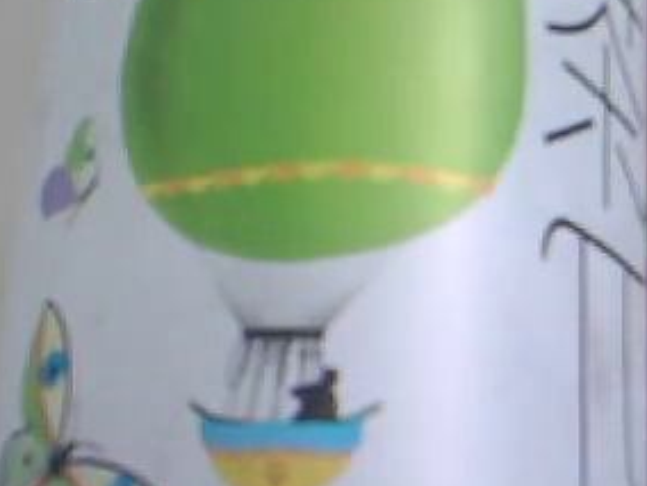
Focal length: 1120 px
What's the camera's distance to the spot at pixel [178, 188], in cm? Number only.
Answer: 9.1
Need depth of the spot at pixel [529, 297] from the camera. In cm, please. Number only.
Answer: 9.1
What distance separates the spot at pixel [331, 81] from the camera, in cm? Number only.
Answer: 8.9
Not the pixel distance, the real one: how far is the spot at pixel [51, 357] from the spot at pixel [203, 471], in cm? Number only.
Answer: 1.9
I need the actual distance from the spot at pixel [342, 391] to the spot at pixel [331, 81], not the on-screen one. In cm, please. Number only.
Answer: 2.5
